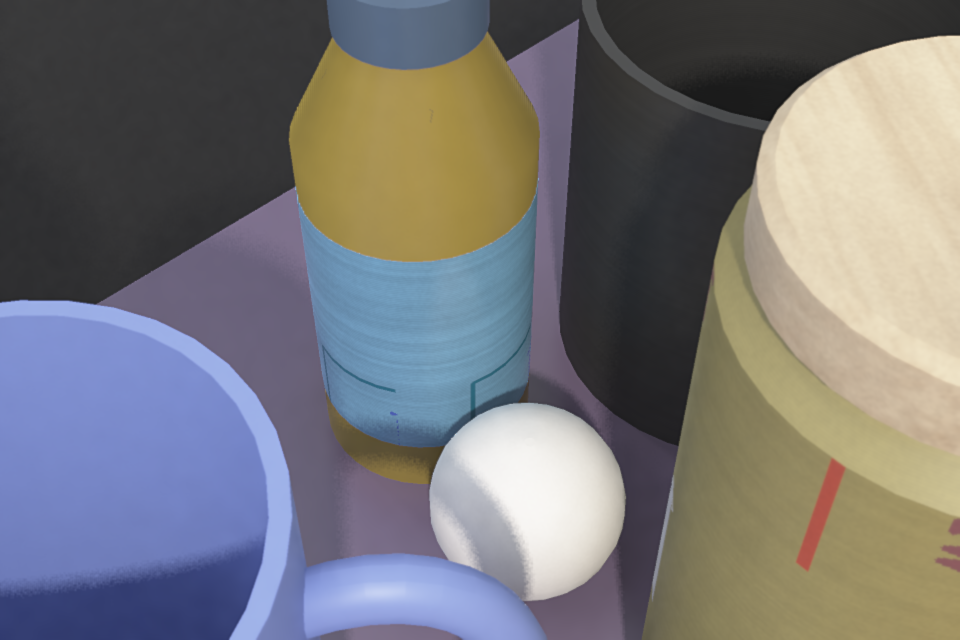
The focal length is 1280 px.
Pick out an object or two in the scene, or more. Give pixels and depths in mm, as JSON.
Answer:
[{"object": "ball", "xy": [528, 499], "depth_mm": 259}]

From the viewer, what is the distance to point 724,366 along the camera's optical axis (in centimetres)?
17.1

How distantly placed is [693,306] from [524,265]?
3.9cm

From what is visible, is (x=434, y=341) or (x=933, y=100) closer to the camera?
(x=933, y=100)

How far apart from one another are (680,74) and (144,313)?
15.6 cm

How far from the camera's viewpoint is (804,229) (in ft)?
0.502

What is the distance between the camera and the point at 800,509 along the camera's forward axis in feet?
0.544

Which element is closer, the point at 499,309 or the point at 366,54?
the point at 366,54

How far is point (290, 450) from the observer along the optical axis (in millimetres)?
316

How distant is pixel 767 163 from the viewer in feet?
0.533

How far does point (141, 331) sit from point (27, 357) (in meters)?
0.022

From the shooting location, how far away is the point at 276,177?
83.1cm

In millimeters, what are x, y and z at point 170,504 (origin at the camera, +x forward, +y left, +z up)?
(225, 54, -32)

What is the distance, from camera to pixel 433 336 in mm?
269

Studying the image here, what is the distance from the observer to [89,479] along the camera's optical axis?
0.223 m

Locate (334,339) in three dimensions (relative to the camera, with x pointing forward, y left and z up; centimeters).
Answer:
(28.3, 3.2, -0.4)

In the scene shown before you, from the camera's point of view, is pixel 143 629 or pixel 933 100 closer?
pixel 933 100

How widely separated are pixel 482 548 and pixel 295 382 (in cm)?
8.8
